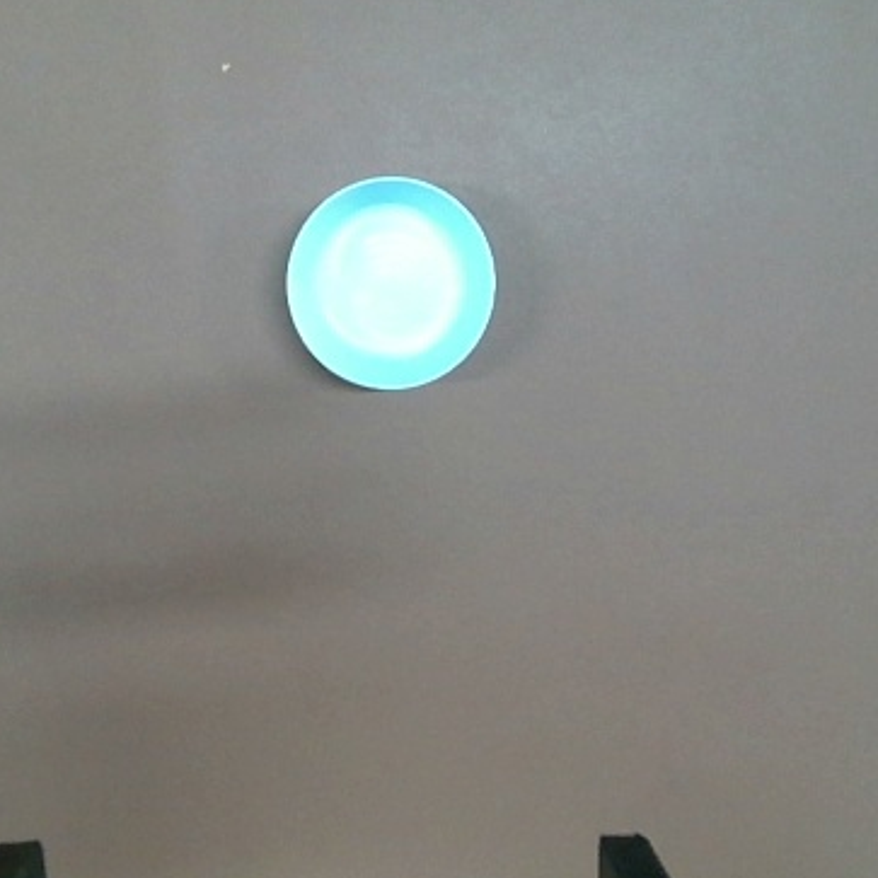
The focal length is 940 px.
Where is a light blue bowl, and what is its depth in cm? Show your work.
Location: (393, 279)
Opposite edges: (390, 177), (390, 388)
Size in pixels = 388 − 177 = 211 px
Actual size ≈ 12.3 cm
Distance from the camera = focal length × actual size / size in pixels = 940 × 12.3 / 211 = 54.8 cm
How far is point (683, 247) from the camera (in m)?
0.58
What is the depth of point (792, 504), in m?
0.62
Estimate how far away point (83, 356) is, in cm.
58.8
